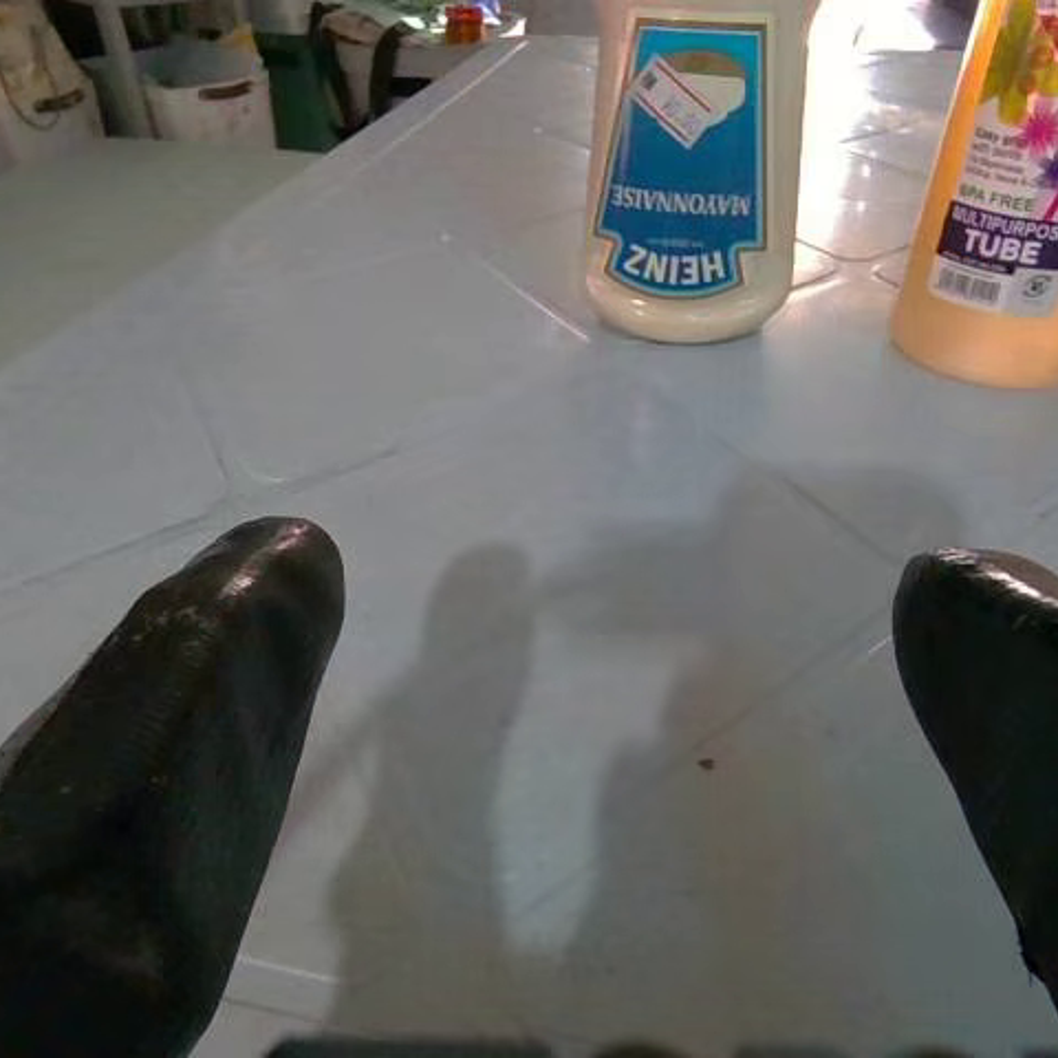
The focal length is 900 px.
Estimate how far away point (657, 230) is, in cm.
24.1
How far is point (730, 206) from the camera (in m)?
0.236
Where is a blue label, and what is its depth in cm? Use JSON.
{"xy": [679, 210], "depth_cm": 23.7}
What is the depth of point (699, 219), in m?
0.238
